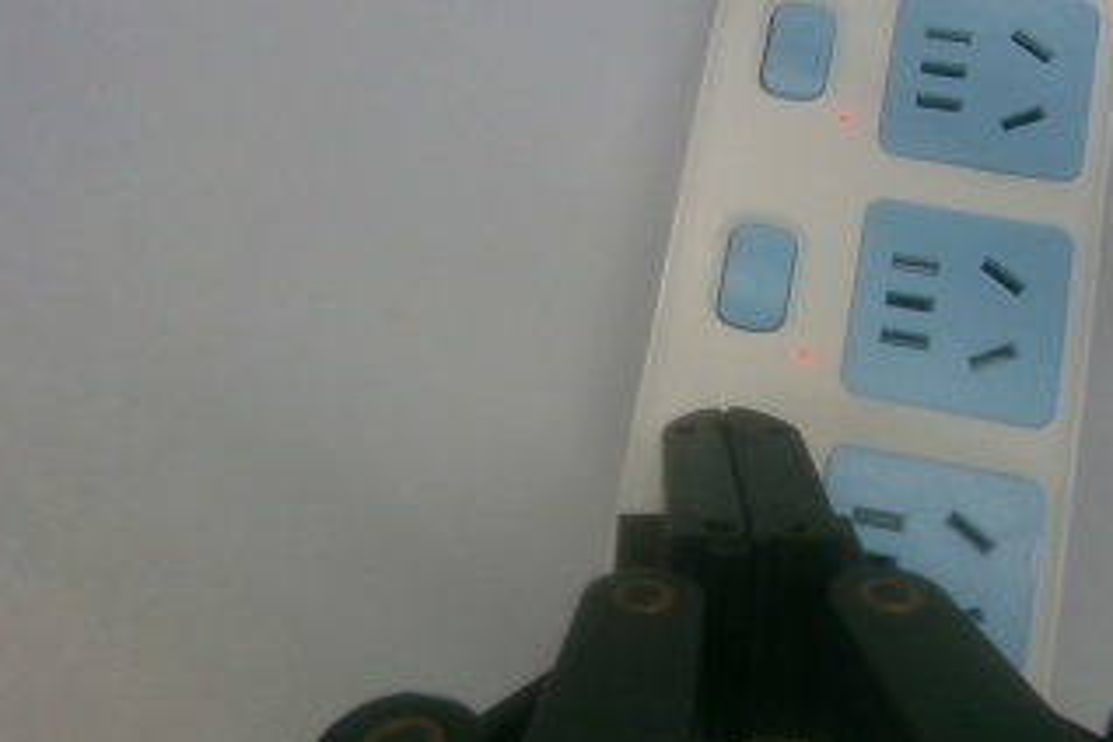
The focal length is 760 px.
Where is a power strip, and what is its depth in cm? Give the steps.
Pixel: (876, 295)
Edge pixels: (661, 295), (1086, 345)
Span in the image = √((1086 - 661)² + (345 - 295)²) = 428 px
Physical span ≈ 7.0 cm
Distance = focal length · physical span / span in the image = 760 · 7.0 / 428 = 12.4 cm
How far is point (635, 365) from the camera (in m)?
0.16
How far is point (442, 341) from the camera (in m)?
0.16
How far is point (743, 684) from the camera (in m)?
0.08
